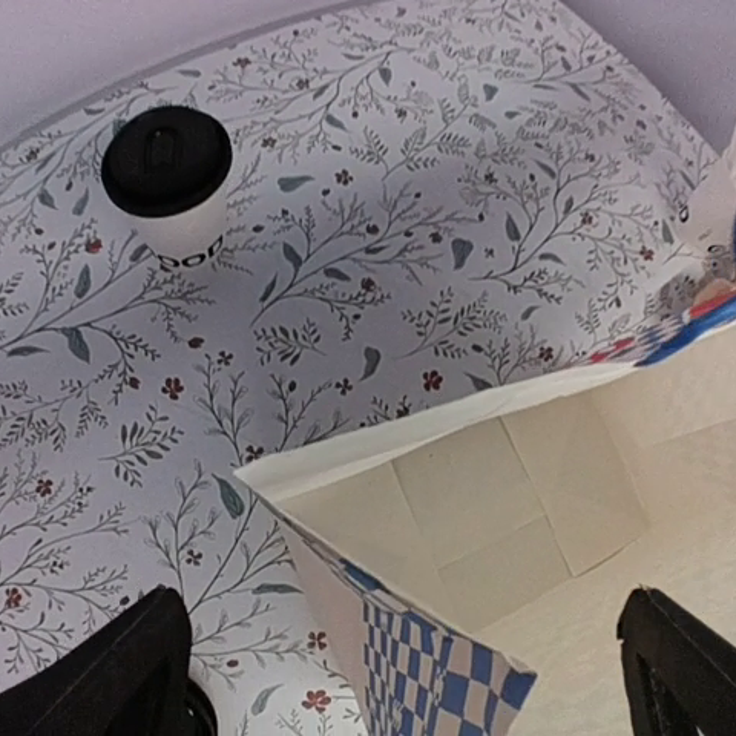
### Say how the jaws should travel, in their own frame, to arrive at the black lid. Use m. No need to be exact. Answer in JSON. Count right and down and forward as positive.
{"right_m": -0.15, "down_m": -0.08, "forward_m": 0.25}

